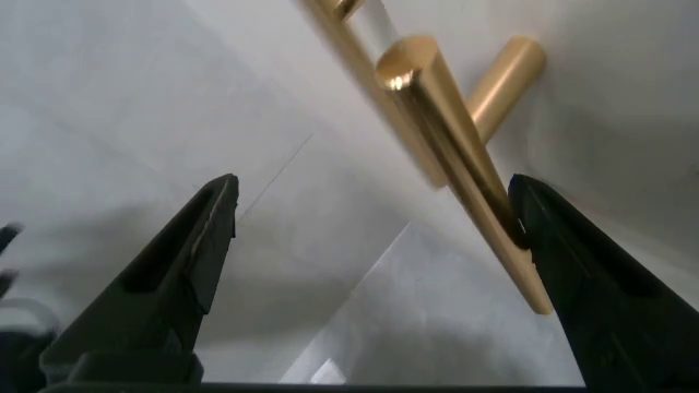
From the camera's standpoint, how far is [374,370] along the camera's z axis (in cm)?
77.0

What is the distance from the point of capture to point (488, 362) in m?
0.65

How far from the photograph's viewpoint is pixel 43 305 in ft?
1.93

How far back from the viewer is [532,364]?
0.61 metres

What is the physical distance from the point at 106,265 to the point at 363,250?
50.0 cm

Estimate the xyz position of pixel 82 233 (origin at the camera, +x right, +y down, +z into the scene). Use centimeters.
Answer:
(-42.3, 6.0, 57.0)

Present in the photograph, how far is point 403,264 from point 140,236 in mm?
541

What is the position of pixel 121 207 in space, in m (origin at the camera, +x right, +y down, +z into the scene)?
(-0.369, 0.020, 0.585)

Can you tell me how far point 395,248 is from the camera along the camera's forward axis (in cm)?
86.1

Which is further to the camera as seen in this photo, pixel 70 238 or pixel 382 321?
pixel 382 321

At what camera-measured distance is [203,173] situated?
0.62 meters

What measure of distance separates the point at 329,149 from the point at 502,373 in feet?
1.69

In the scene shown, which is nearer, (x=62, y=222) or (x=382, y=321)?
(x=62, y=222)

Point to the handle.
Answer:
[459, 174]

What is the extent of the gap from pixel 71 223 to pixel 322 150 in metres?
0.43

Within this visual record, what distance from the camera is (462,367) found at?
2.197ft

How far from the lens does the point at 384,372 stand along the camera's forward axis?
2.473ft
